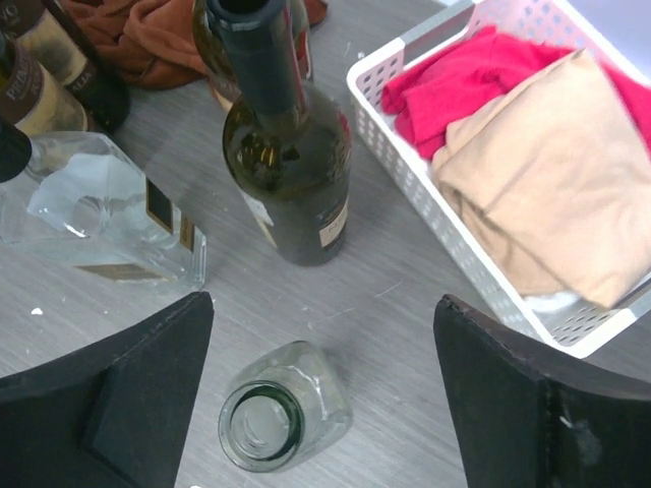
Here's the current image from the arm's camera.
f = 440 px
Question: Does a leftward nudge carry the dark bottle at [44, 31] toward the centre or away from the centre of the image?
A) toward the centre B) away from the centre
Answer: B) away from the centre

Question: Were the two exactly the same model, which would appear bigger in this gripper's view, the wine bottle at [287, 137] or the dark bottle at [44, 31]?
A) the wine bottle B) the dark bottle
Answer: A) the wine bottle

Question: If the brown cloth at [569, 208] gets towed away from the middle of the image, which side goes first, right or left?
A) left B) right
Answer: B) right

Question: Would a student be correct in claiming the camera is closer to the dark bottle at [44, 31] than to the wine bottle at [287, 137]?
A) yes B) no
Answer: B) no

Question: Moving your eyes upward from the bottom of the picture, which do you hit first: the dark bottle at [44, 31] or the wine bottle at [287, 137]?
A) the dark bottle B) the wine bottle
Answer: B) the wine bottle

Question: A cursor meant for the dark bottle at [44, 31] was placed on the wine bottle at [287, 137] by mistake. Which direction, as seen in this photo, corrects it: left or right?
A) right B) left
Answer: B) left

